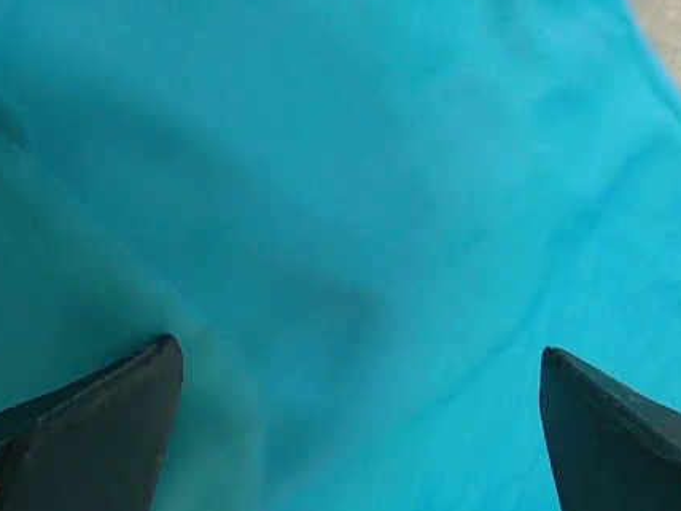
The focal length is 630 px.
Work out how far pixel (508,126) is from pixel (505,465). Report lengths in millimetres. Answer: 155 millimetres
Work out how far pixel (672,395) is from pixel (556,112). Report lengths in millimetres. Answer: 223 millimetres
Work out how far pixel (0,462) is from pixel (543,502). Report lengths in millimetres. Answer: 288 millimetres
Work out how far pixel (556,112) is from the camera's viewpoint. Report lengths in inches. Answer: 9.3 inches
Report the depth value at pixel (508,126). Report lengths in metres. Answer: 0.224 metres
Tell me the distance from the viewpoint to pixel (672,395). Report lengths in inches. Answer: 14.2 inches
